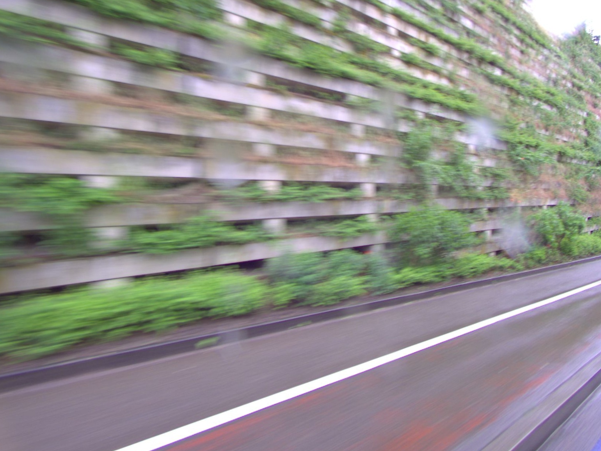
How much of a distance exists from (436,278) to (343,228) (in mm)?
2019

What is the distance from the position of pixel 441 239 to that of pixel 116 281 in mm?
5828

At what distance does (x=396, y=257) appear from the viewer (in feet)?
25.2

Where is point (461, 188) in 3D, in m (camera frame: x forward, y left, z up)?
(9.16, -3.89, 0.87)

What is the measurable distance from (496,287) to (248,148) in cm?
531

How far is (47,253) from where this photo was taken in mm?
4391

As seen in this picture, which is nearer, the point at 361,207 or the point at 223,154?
the point at 223,154

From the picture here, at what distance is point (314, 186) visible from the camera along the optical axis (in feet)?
21.7

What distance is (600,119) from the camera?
20666 millimetres

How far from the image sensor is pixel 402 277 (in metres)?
6.42

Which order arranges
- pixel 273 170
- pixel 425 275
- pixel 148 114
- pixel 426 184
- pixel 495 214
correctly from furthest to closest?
pixel 495 214
pixel 426 184
pixel 425 275
pixel 273 170
pixel 148 114

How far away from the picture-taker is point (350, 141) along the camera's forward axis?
24.7ft

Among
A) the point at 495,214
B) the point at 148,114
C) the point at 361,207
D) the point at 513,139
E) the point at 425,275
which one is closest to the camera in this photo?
the point at 148,114

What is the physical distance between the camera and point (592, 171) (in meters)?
14.8

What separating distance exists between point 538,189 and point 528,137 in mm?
1770

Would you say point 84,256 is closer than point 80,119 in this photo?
Yes

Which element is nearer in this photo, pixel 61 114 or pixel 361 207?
pixel 61 114

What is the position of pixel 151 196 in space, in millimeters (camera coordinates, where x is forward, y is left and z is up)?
(5016, 1874, 348)

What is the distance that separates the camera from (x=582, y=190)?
15.9 meters

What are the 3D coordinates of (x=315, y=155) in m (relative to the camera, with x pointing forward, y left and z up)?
(6.99, -0.28, 1.22)

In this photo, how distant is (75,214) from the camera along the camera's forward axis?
14.8ft

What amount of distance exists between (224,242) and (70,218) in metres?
1.84

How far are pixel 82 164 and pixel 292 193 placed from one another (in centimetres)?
294
